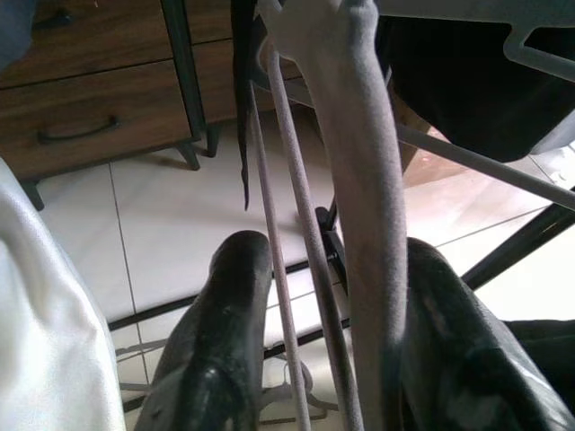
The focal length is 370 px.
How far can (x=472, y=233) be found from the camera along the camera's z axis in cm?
92.1

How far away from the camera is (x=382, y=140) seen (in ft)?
0.183

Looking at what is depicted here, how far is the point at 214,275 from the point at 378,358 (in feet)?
0.123

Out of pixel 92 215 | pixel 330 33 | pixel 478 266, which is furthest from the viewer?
pixel 92 215

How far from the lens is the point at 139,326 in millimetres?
735

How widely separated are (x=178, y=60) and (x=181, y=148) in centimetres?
27.8

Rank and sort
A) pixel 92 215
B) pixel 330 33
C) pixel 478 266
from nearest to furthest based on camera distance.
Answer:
1. pixel 330 33
2. pixel 478 266
3. pixel 92 215

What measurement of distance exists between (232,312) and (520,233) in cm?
45.5

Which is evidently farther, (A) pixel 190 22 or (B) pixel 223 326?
(A) pixel 190 22

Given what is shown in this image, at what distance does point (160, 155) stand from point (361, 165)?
926mm

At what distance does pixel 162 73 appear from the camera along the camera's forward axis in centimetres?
62.1

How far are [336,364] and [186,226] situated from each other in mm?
791

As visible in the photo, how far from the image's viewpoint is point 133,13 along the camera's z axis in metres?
0.522

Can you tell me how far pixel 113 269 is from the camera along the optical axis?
30.60 inches

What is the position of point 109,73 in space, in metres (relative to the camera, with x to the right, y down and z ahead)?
(-0.293, -0.228, 0.588)

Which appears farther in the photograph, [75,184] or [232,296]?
[75,184]

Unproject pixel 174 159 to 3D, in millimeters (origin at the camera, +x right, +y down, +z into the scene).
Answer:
(-287, -137, 906)

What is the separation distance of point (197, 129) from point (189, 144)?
0.090 metres

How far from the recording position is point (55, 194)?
2.795 ft

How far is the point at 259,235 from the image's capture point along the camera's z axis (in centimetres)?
9.7

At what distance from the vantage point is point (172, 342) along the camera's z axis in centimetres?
6.4

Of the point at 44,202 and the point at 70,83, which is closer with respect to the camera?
the point at 70,83

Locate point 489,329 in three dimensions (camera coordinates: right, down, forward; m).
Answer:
(0.034, 0.020, 0.062)
